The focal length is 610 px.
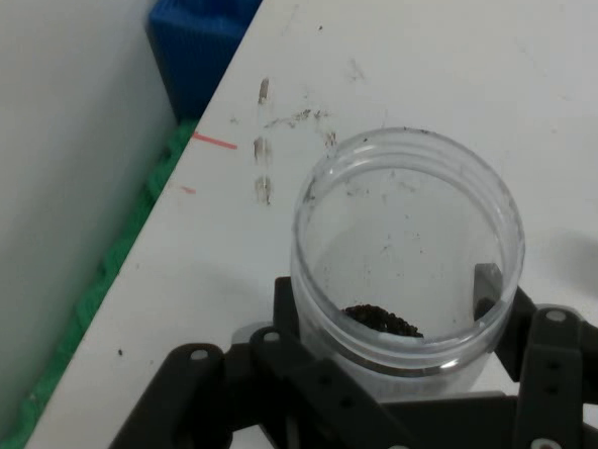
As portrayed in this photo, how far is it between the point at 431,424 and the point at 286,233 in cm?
26.9

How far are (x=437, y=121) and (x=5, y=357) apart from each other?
39.5 centimetres

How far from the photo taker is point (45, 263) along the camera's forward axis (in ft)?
1.746

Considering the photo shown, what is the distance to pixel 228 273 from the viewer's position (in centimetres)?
36.5

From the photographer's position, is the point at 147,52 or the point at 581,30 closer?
the point at 581,30

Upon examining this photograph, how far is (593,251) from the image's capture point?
1.204 ft

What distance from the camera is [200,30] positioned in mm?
569

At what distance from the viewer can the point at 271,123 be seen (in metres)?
0.416

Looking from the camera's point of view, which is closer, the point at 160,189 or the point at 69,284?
the point at 69,284

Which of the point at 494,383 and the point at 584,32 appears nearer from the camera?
the point at 494,383

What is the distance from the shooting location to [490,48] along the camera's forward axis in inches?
17.45

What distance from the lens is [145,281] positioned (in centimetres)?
36.3

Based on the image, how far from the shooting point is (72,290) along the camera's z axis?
1.905ft

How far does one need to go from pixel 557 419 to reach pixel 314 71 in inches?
14.30

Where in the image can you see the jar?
[407,250]

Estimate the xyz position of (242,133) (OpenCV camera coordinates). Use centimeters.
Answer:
(-3.8, -6.1, 41.3)

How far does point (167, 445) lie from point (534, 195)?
331 mm

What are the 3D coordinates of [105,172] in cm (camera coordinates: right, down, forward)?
(-18.5, -5.0, 58.7)
